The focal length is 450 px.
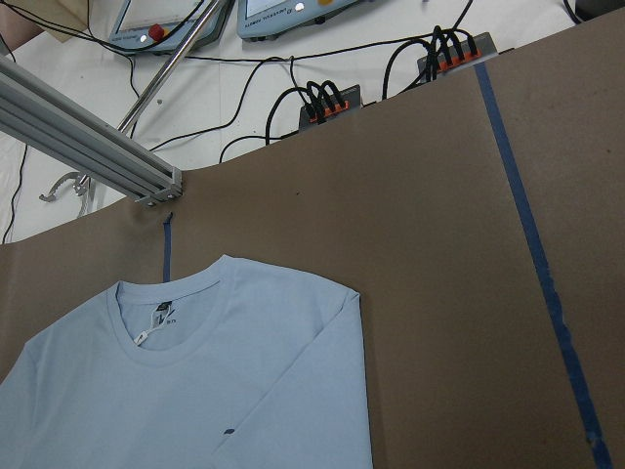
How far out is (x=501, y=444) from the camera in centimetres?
34.0

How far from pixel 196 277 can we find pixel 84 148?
0.595ft

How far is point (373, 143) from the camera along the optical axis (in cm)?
48.0

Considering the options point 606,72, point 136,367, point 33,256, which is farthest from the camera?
point 33,256

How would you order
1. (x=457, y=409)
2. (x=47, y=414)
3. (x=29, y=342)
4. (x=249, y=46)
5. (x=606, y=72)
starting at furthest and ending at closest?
(x=249, y=46) > (x=29, y=342) > (x=47, y=414) > (x=606, y=72) > (x=457, y=409)

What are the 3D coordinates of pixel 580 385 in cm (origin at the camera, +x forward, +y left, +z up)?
(33.1, -19.6, -11.2)

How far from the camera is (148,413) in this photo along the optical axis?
48.7 cm

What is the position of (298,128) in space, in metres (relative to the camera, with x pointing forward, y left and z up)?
(0.626, 0.021, 0.145)

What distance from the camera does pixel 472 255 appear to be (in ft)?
1.30

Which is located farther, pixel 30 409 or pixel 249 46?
pixel 249 46

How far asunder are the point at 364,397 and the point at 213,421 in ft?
0.53

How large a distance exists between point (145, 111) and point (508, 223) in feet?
2.31

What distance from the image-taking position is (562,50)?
0.42 m

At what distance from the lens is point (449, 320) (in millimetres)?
386

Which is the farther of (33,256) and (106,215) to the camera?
(33,256)

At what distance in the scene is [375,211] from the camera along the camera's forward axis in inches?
17.82

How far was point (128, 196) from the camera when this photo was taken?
0.56 m

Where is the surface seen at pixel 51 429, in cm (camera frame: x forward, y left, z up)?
(54.1, 31.6, -23.6)

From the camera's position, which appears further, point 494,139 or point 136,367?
point 136,367

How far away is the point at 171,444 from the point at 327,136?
366mm

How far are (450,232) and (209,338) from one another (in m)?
0.27

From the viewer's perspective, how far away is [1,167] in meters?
1.02

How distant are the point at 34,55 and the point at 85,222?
756 mm
